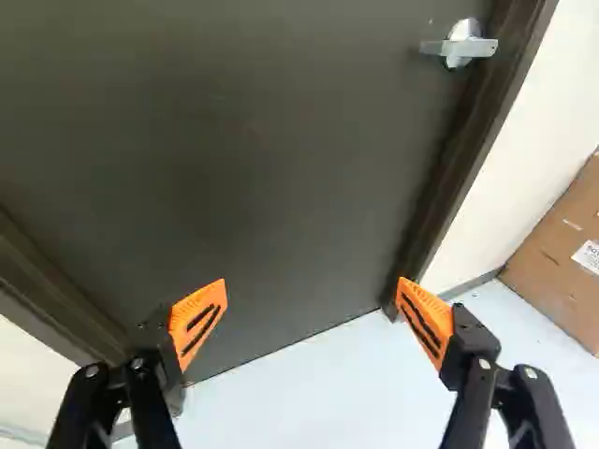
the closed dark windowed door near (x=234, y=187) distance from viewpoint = 42.2 centimetres
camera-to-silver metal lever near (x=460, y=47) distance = 36.6 centimetres
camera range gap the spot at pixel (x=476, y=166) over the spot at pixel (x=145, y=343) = 44.1 centimetres
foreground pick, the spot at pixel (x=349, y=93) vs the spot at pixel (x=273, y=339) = the spot at pixel (x=349, y=93)
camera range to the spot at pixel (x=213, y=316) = 16.8 centimetres
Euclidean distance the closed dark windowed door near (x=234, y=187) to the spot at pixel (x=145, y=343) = 35.0 centimetres
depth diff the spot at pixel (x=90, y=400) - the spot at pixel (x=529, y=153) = -54.8 centimetres
